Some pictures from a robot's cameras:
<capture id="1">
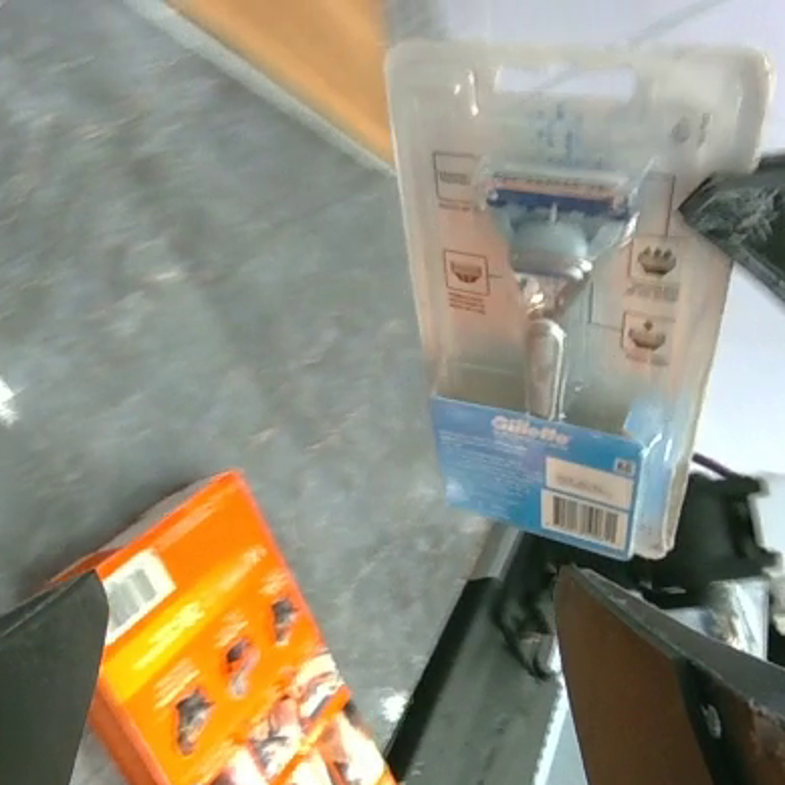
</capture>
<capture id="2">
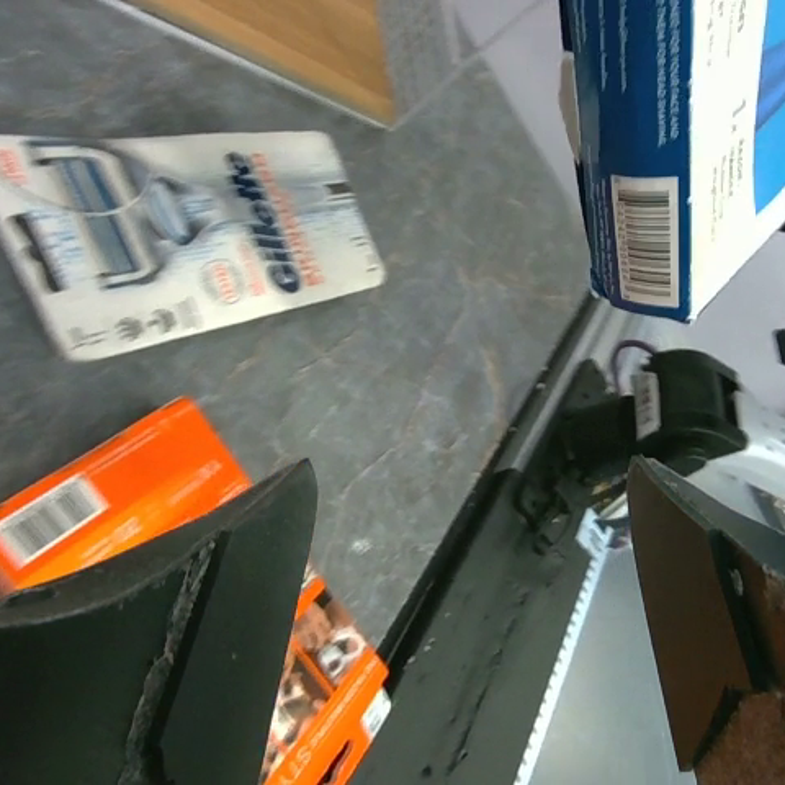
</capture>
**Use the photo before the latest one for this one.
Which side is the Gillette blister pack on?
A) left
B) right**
B

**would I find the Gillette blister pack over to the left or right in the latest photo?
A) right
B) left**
B

